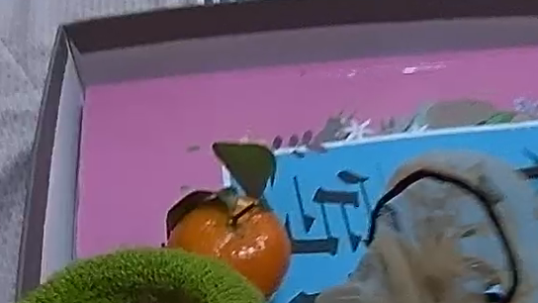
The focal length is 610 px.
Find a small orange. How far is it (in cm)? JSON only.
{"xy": [239, 232], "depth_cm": 18.3}
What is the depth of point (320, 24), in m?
0.26
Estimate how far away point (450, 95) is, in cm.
25.4
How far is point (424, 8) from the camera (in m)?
0.26
